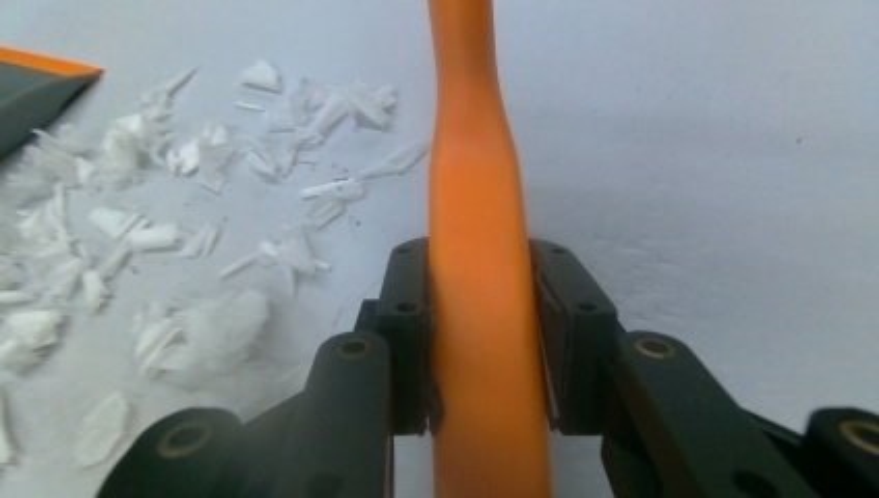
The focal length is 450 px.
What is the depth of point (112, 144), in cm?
24.9
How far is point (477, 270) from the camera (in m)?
0.088
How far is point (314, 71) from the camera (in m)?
0.253
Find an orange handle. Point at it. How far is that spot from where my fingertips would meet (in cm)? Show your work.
Where the fingertips would meet: at (474, 274), depth ≈ 11.2 cm
Orange handle: at (490, 440), depth ≈ 7.6 cm
Ahead = object depth - fingertip depth = 7.6 - 11.2 = -3.6 cm
Right of the fingertips ≈ 0.0 cm
Down from the fingertips ≈ 2.6 cm
Total distance = √(ahead² + right² + down²) = √((-3.6)² + 0.0² + 2.6²) = 4.4 cm
